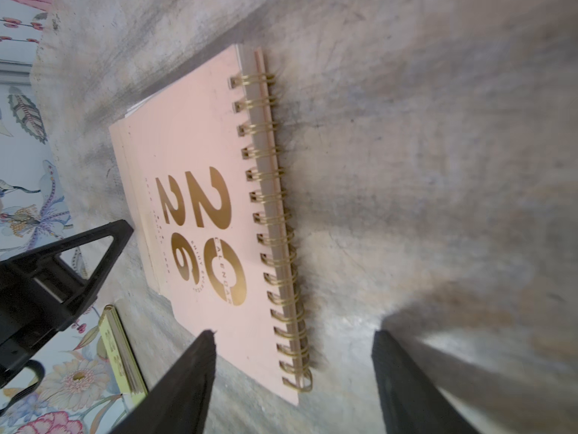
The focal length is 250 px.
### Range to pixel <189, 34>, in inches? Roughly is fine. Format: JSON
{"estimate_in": 5}

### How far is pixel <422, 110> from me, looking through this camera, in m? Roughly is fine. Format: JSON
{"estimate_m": 0.07}

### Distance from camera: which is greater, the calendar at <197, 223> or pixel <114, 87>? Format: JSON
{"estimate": "pixel <114, 87>"}

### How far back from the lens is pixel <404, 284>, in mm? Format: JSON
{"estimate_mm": 86}

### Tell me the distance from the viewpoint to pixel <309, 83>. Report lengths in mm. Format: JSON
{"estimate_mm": 90}

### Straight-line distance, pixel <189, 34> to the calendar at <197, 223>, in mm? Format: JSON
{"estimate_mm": 93}

